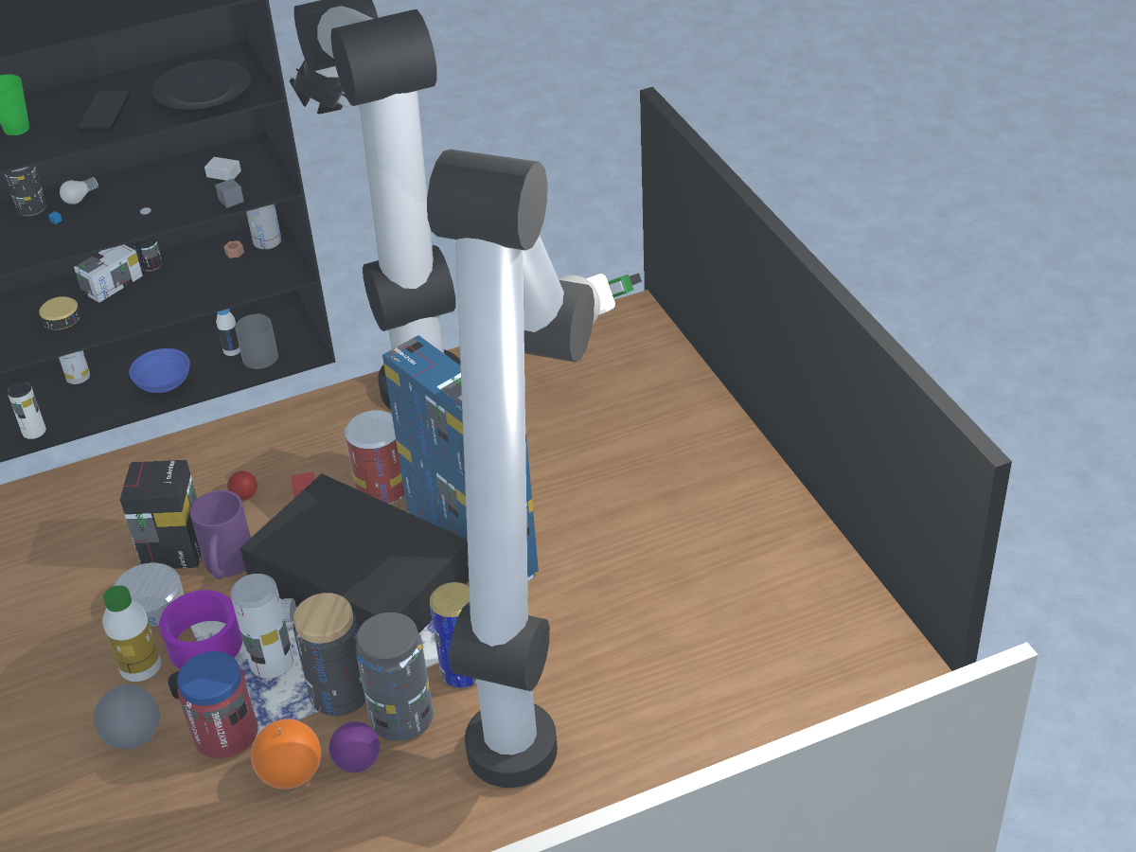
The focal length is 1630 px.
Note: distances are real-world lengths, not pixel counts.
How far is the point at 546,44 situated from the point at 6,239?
2.051 metres

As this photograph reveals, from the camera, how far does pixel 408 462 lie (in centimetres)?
206.9

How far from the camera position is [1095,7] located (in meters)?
5.025

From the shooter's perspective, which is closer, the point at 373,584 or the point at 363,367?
the point at 373,584

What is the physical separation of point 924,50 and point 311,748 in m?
3.666

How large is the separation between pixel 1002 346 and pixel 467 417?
253.2 cm

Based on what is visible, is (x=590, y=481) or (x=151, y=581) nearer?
(x=151, y=581)

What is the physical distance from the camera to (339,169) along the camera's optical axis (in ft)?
14.897

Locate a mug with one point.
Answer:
(221,532)

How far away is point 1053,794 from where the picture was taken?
288.7 centimetres

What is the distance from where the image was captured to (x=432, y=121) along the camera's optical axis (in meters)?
4.710

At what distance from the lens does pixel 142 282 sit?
376.8cm

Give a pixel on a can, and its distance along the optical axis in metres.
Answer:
[152,588], 2.027 metres

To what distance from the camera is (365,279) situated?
2223mm

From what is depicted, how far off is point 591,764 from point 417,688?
213mm

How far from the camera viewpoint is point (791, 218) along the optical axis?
4.257 metres

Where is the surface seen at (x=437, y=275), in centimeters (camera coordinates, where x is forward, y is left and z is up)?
(218.5, 17.4, 20.2)

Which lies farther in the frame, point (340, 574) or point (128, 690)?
point (340, 574)

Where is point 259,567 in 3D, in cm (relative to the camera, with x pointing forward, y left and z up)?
(202.9, 38.3, -17.6)
